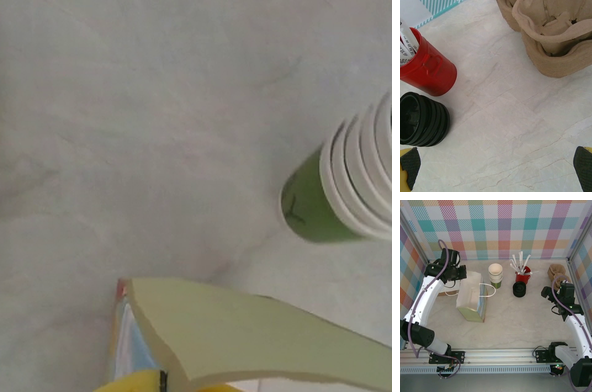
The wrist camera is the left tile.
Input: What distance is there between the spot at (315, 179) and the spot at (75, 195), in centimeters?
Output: 17.8 centimeters
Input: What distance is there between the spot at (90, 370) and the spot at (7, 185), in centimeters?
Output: 15.2 centimeters
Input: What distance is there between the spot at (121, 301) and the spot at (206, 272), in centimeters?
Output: 7.2 centimeters
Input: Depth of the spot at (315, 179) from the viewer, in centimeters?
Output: 33.5 centimeters
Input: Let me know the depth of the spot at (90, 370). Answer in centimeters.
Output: 34.3 centimeters
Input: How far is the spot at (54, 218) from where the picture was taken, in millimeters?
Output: 363 millimeters
